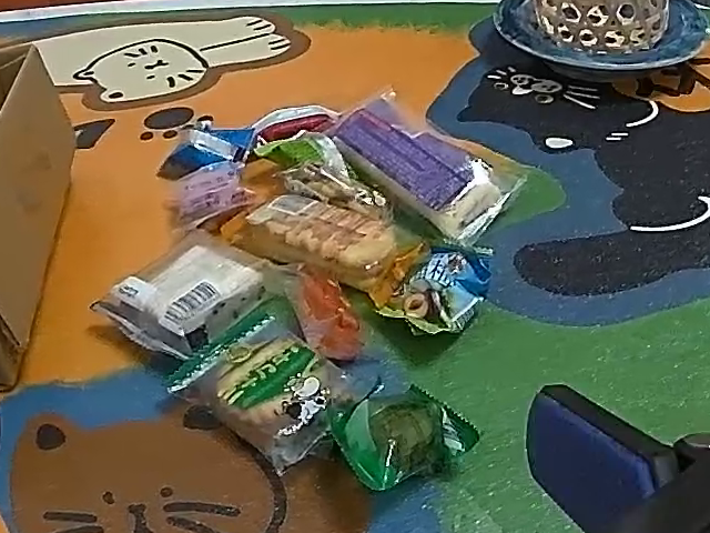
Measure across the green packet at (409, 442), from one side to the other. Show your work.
Actual size ≈ 3.9 cm
Edge pixels: (377, 388), (427, 473)
Size in pixels = sqrt((427 - 377)^2 + (473 - 388)^2) = 99 px
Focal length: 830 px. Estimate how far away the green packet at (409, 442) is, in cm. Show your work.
Depth = focal length * actual size / size in pixels = 830 * 3.9 / 99 = 32.7 cm
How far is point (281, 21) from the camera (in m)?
0.720
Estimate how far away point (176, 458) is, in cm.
34.9
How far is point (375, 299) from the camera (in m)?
0.399
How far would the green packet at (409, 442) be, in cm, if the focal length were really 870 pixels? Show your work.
Depth = focal length * actual size / size in pixels = 870 * 3.9 / 99 = 34.3 cm
